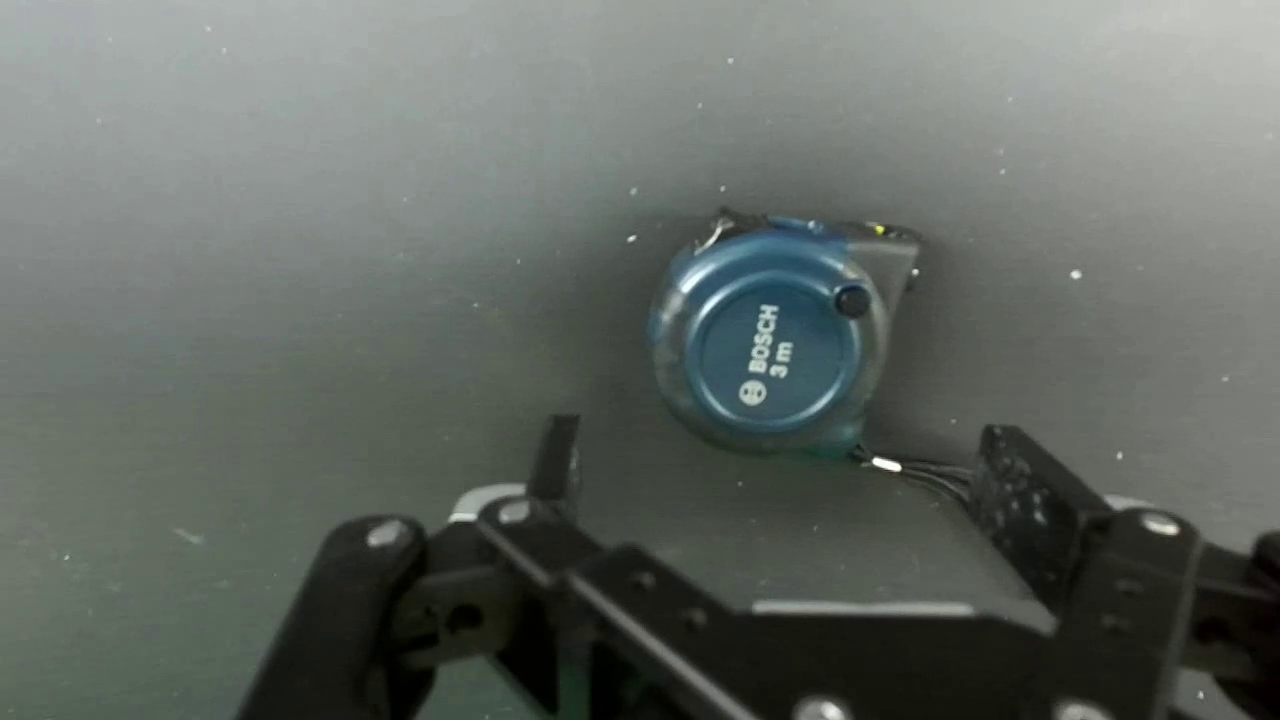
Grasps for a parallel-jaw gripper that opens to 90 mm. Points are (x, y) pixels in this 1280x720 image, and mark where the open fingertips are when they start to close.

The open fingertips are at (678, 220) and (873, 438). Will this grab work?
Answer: Yes

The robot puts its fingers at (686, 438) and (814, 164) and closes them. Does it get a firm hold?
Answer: Yes

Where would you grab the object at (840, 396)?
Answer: [[616, 290], [905, 348]]

